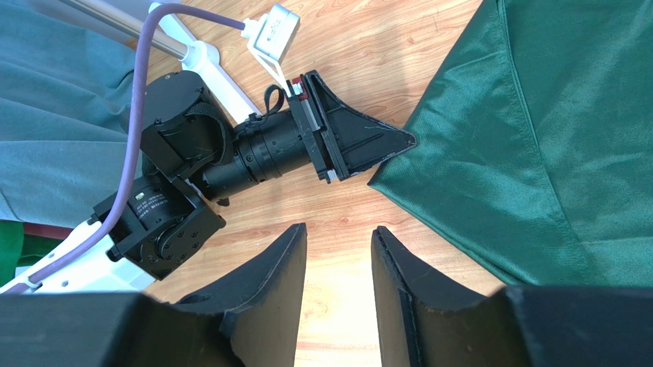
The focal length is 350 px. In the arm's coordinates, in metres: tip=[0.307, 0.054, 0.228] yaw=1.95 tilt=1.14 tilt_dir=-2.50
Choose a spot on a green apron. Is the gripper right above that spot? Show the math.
Green apron: pixel (539, 174)
Going straight down, the gripper lands at: (449, 245)
Offset right in the image ≈ 0.082 m
Offset up in the image ≈ 0.059 m
Image right, in the arm's axes = (cos(yaw), sin(yaw)) = (cos(1.95), sin(1.95)) = (-0.370, 0.929)
Image up, in the arm's axes = (-sin(yaw), cos(yaw)) = (-0.929, -0.370)
Move = offset right × image right + offset up × image up = 0.082 × (-0.370, 0.929) + 0.059 × (-0.929, -0.370) = (-0.085, 0.054) m
Goal = tip + move = (0.307, 0.054) + (-0.085, 0.054) = (0.222, 0.108) m
Length of the move = √((-0.085)² + 0.054²) = 0.101 m
Lined up (within 0.02 m)? 0.101 ≥ 0.02, so no
